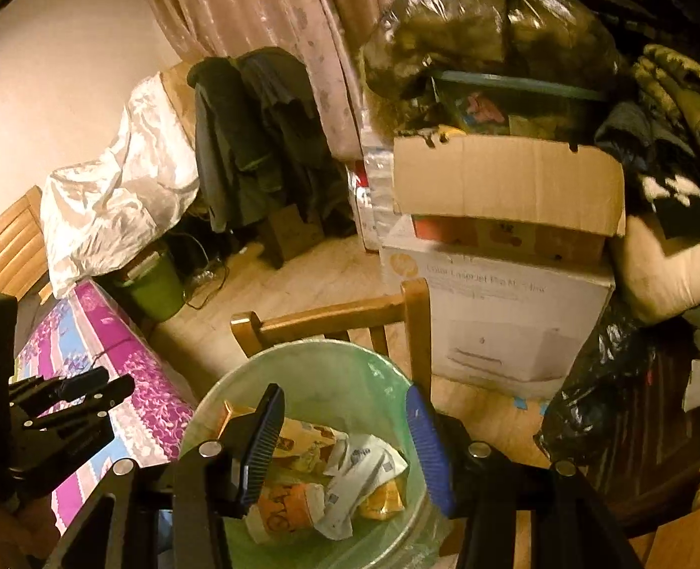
Which is the more faraway one, the pale green liner at (345, 371) or the spot at (319, 86)? the spot at (319, 86)
Judging from the image, how far is the pale green liner at (345, 371) from the black bag at (594, 386)? 49.5 cm
Which is the more faraway one, the orange cup at (290, 513) or the white wipes packet at (359, 476)? the white wipes packet
Find which of the spot at (389, 458) and the wooden chair at (335, 321) lies farther from the camera. the wooden chair at (335, 321)
